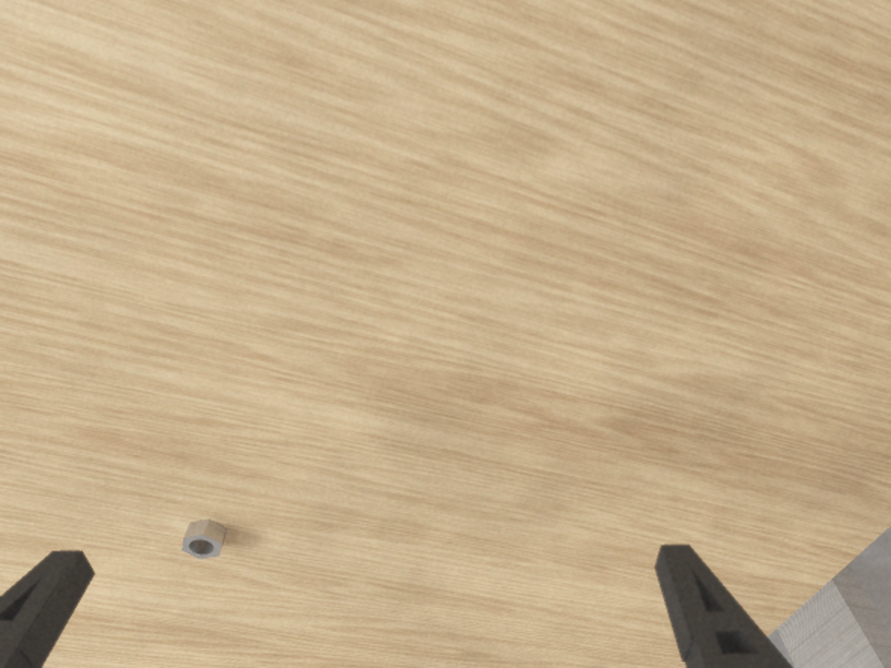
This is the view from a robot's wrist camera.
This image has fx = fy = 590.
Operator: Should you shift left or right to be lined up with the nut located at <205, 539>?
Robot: Hmm, left.
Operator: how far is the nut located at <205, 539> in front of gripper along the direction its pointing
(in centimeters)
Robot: 6.7 cm.
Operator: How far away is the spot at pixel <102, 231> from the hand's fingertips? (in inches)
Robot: My estimate: 4.4 in.
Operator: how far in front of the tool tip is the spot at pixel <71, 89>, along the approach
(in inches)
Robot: Roughly 2.9 in.
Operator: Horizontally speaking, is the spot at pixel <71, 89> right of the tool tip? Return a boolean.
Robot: false
